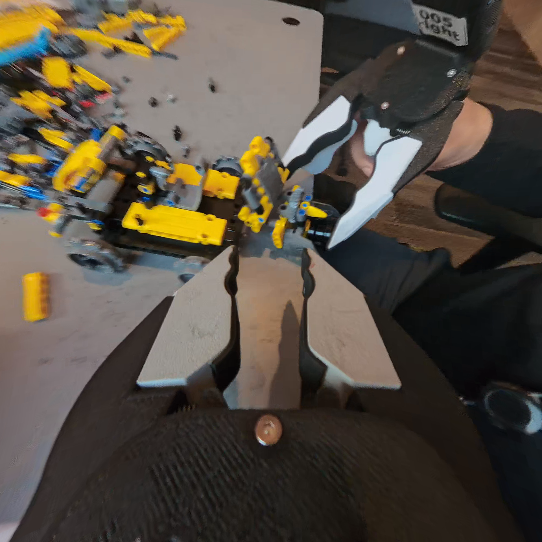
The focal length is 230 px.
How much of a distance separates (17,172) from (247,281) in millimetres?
240

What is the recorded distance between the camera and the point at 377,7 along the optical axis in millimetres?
798

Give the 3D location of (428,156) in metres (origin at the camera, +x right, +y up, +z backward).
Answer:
(0.115, 0.084, -0.167)

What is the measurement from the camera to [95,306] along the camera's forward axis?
179 mm

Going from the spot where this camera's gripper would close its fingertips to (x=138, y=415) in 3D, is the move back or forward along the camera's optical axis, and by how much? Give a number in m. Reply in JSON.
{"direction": "back", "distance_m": 0.097}

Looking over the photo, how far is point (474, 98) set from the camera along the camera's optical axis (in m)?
1.80

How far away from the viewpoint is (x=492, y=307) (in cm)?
20.0

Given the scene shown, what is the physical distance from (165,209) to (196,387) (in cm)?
15.2

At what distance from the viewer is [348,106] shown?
19.5 centimetres

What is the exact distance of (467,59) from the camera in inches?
6.33

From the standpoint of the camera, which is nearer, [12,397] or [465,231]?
[12,397]

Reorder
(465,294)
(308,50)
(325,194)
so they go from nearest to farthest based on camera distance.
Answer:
(465,294) → (308,50) → (325,194)

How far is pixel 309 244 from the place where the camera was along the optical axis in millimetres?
229

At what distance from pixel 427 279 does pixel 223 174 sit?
311 mm

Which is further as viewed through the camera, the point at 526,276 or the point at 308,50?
the point at 308,50

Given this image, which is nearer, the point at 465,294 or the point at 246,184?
the point at 246,184

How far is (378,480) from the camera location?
0.04 meters

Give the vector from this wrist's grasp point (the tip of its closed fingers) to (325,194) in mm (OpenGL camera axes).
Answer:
(145, 190, -457)

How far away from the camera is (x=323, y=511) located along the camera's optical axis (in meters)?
0.04

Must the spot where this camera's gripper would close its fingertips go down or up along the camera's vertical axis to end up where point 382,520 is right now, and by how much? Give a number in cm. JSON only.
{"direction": "down", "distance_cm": 5.7}

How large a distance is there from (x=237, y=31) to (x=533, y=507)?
0.65 meters

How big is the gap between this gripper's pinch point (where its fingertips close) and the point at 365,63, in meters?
0.18

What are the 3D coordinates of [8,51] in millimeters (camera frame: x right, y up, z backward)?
(-321, 269, -279)

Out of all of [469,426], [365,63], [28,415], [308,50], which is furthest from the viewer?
[308,50]

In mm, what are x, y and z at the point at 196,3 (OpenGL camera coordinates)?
(-136, 492, -418)

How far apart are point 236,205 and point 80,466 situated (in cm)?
18.0

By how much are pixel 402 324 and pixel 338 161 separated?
125.0 cm
